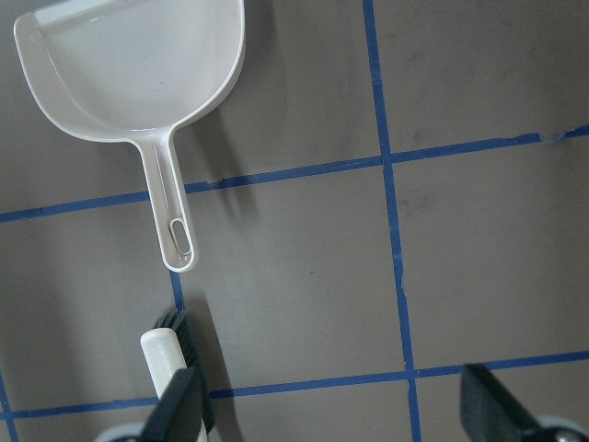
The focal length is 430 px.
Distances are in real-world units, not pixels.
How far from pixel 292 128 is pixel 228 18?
0.12 meters

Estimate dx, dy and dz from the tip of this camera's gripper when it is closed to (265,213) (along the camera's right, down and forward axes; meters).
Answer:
(-0.048, -0.065, 0.295)

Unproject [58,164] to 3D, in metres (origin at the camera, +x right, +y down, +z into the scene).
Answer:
(-0.263, -0.059, 0.462)

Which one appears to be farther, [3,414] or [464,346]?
[3,414]

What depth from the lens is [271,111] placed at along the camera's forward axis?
43.9 centimetres

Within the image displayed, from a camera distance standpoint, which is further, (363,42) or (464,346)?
(464,346)

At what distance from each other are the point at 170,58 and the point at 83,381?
38.3cm

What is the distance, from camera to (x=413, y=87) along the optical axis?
42.6 centimetres

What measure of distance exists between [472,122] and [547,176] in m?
0.09

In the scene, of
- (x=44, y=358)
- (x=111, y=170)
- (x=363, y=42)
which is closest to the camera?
(x=363, y=42)

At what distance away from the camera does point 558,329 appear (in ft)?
1.48

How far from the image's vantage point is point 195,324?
1.571 ft

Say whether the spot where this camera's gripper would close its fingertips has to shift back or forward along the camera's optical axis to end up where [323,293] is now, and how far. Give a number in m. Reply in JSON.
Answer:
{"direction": "forward", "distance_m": 0.304}

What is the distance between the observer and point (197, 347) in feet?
1.57

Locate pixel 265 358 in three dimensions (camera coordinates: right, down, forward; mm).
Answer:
(-39, 158, 479)

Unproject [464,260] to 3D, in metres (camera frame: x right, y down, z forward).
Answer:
(0.173, 0.044, 0.448)

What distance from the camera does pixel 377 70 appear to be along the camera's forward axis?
42.5 centimetres

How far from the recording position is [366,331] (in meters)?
0.47

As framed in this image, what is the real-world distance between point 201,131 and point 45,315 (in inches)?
11.12

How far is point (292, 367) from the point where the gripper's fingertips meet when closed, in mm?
338

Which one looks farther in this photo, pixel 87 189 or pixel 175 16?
pixel 87 189

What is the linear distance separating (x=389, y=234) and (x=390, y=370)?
0.505 feet

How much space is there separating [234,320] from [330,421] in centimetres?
16.0

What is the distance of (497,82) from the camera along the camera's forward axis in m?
0.42

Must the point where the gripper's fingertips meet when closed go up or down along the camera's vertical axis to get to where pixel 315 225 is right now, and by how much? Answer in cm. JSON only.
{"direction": "up", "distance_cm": 5.3}

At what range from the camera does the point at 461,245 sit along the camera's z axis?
0.45 m

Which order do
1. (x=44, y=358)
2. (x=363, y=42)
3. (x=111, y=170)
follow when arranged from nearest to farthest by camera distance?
(x=363, y=42) → (x=111, y=170) → (x=44, y=358)
